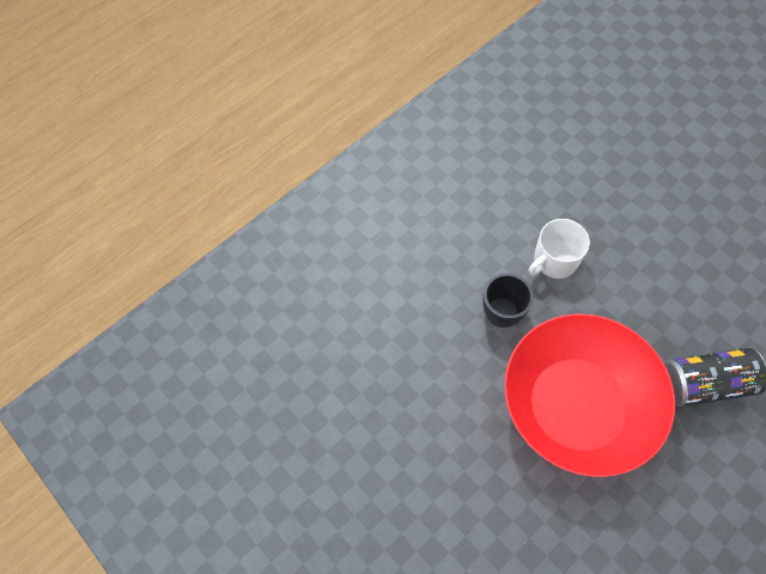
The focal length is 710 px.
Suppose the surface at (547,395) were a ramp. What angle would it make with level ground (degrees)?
0
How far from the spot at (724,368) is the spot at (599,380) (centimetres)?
16.5
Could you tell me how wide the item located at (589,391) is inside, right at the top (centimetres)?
22.2
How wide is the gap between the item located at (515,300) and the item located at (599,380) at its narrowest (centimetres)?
2.4
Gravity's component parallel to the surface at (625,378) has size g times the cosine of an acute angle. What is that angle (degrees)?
45
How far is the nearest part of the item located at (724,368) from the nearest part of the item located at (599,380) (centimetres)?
1.3
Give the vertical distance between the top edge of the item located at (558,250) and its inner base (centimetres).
5.5
